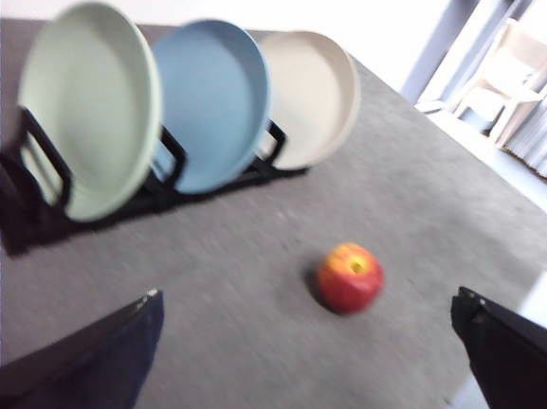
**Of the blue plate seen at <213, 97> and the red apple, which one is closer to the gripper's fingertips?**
the red apple

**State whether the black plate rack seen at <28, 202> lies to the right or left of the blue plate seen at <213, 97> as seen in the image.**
left

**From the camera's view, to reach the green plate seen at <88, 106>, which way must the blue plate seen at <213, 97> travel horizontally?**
left

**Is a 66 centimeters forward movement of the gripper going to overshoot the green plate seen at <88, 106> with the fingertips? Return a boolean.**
true

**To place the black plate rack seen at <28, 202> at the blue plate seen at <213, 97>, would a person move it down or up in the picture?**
up

